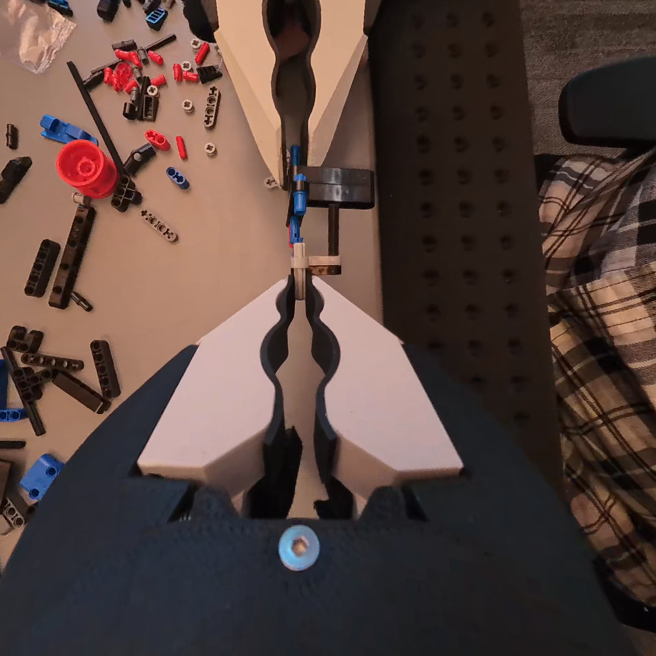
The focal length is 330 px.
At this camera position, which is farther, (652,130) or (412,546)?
(652,130)

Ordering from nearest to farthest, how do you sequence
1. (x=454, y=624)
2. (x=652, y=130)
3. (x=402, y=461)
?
(x=454, y=624)
(x=402, y=461)
(x=652, y=130)

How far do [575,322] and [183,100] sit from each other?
318 mm

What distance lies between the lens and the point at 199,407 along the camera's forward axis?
75mm

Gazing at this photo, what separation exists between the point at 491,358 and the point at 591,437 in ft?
0.464

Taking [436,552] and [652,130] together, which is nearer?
[436,552]

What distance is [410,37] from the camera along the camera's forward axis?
216 mm

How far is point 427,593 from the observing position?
4.7 cm

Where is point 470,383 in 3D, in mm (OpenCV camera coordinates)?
(83, 32, 208)

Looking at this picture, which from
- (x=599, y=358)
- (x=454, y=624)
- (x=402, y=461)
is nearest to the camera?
(x=454, y=624)

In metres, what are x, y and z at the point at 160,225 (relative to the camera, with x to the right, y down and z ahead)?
(-0.114, -0.070, 0.214)

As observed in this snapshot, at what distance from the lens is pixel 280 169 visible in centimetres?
15.0

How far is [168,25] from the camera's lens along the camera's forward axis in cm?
22.4

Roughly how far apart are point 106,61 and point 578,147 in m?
1.215

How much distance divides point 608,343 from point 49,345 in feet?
1.149

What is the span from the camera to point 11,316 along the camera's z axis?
208mm

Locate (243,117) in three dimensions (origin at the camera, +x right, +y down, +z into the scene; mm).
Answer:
(-61, -149, 226)

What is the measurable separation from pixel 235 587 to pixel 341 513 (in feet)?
0.631

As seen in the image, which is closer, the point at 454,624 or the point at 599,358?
the point at 454,624

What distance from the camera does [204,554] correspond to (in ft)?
0.159

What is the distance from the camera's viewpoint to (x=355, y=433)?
72mm

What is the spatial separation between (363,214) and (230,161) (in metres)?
0.100

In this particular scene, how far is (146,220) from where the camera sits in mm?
217
